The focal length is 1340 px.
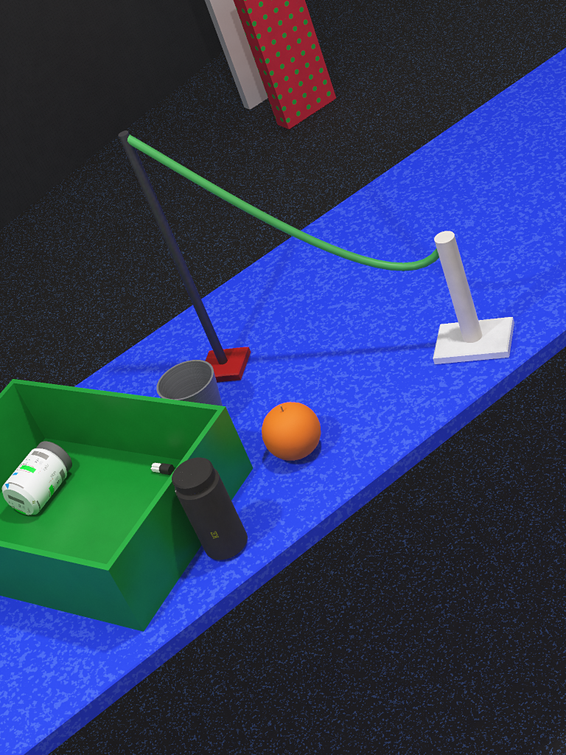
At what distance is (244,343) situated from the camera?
2146 millimetres

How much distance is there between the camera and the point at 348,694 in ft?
8.71

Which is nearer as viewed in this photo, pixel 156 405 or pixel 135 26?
pixel 156 405

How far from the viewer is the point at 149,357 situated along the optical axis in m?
2.20

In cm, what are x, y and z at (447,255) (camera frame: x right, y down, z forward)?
(22.7, -16.8, 185.0)

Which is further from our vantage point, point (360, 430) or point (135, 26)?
point (135, 26)

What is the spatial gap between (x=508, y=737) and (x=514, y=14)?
294.7cm

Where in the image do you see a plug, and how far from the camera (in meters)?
(163,468), 1.943 meters

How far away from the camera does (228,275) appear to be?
395.7 centimetres

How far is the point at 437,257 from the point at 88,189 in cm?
296.8

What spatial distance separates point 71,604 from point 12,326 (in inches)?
96.19

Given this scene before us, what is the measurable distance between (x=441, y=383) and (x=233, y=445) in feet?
1.02

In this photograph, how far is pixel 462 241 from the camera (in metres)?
2.17

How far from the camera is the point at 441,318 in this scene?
6.676 ft

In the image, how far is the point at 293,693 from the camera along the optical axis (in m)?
2.70

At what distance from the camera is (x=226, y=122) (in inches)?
185.86

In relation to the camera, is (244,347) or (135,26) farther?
(135,26)

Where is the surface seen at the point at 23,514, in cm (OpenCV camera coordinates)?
(-38.4, 20.2, 198.4)
